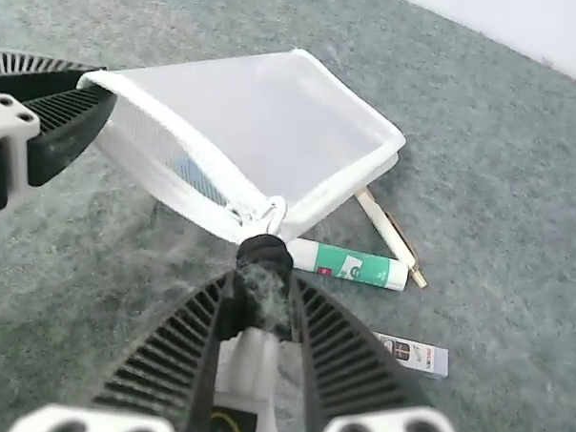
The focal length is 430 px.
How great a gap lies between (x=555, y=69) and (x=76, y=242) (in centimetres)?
45.1

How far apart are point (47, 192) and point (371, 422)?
30.0 cm

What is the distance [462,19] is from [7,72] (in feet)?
1.36

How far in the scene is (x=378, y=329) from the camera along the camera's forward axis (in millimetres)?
272

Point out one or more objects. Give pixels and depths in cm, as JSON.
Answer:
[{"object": "green-and-white glue stick", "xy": [349, 261], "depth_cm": 27.5}, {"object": "wooden stick", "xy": [389, 233], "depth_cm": 29.6}, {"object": "small white bar", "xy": [414, 353], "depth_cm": 26.1}]

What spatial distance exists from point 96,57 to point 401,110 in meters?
0.27

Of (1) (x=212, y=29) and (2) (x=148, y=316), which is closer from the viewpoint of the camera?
(2) (x=148, y=316)

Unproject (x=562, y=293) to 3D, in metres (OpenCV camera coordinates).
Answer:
(0.188, 0.053, 0.295)

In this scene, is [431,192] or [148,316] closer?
[148,316]

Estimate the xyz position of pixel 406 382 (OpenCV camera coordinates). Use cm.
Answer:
(2.4, 3.3, 8.6)

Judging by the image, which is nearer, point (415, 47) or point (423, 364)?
point (423, 364)

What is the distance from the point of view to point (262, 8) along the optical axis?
433 mm

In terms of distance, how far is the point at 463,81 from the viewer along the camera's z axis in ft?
1.30

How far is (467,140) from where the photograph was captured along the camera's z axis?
0.36 m

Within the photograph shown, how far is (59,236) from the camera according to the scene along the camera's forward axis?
290mm

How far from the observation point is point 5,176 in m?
0.16

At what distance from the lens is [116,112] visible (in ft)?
0.68

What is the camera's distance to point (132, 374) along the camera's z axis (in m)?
0.09
